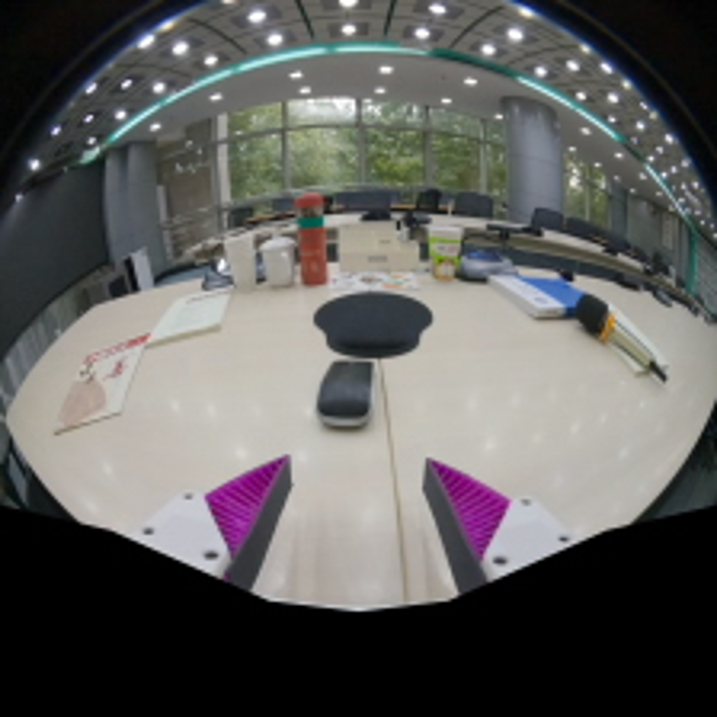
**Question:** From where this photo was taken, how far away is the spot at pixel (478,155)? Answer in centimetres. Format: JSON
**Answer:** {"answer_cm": 414.6}

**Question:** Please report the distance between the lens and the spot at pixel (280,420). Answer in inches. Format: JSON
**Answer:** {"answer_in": 11.5}

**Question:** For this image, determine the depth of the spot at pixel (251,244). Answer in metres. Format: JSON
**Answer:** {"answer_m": 0.601}

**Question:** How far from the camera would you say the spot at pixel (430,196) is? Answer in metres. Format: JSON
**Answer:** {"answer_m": 2.647}

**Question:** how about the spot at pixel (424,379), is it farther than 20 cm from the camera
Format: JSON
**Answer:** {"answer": true}

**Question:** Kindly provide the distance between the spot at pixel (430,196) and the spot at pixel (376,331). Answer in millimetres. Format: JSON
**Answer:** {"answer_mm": 2911}

